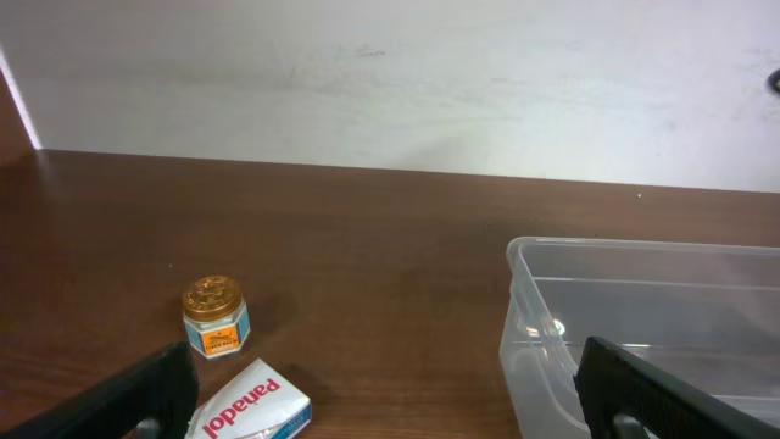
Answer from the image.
<question>Do you need to move left to be aligned with the small gold-lidded jar located at (215, 305)?</question>
<answer>yes</answer>
<question>What distance along the pointing axis separates the jaws from the small gold-lidded jar located at (215, 305)? Reply in plain English.</question>
<answer>Looks like 0.148m.</answer>
